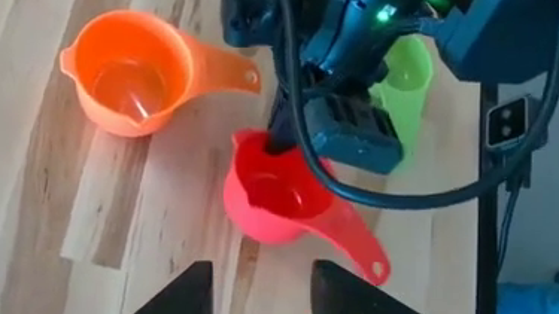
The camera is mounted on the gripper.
Q: I need to line up with the orange-yellow cup @ <139, 67>. How far sideways? [mm]
A: left: 80 mm
Q: Does the robot need to move its hand up or down, as its camera sees things, to point at the orange-yellow cup @ <139, 67>?
A: up
Q: How far in front of the end effector tip, along its axis, is the orange-yellow cup @ <139, 67>? [mm]
A: 313 mm
